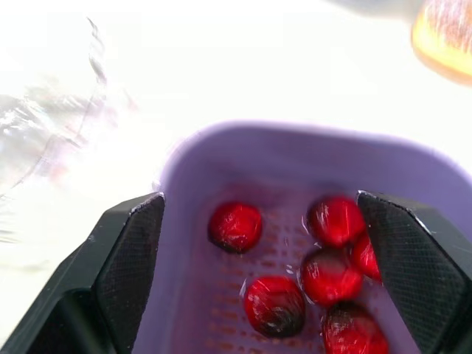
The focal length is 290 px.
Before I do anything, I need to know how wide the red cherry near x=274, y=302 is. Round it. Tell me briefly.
For the red cherry near x=274, y=302, the width is 3 centimeters.
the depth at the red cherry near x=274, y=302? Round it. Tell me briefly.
The distance from the camera to the red cherry near x=274, y=302 is 15 centimeters.
